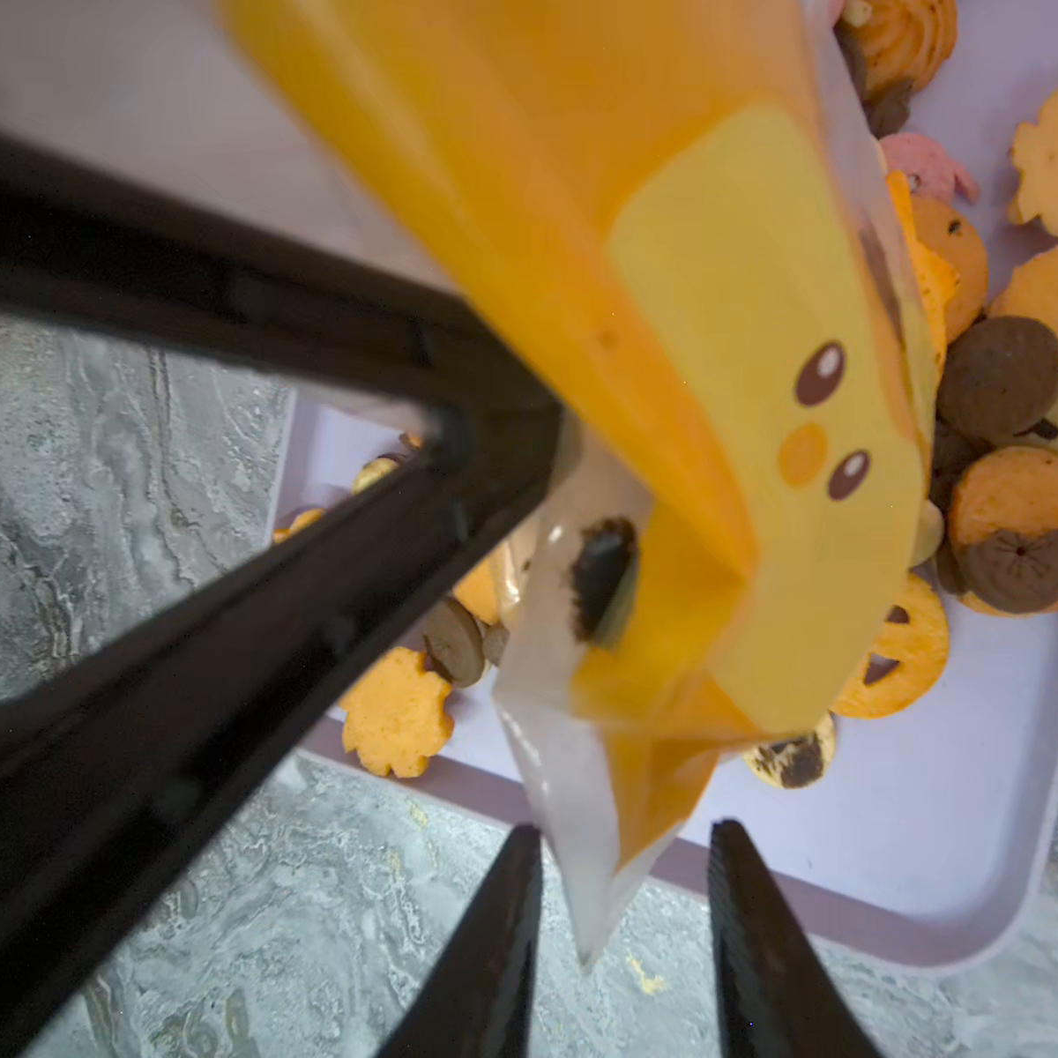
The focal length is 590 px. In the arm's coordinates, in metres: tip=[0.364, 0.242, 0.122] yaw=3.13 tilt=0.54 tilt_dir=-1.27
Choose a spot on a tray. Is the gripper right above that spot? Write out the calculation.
Tray: pixel (908, 850)
Going straight down, the gripper lands at: (621, 858)
Error right in the picture ≈ 0.071 m
Error up in the picture ≈ -0.041 m
Picture right, in the arm's axes = (cos(yaw), sin(yaw)) = (cos(3.13), sin(3.13)) = (-1.000, 0.012)
Picture up, in the arm's axes = (-sin(yaw), cos(yaw)) = (-0.012, -1.000)
Move = error right * picture right + error up * picture up = 0.071 * (-1.000, 0.012) + (-0.041) * (-0.012, -1.000) = (-0.071, 0.042) m
New position = tip + move = (0.364, 0.242) + (-0.071, 0.042) = (0.293, 0.284) m
Length of the move = sqrt((-0.071)^2 + 0.042^2) = 0.082 m
Lined up (within 0.02 m)? 0.082 >= 0.02, so no
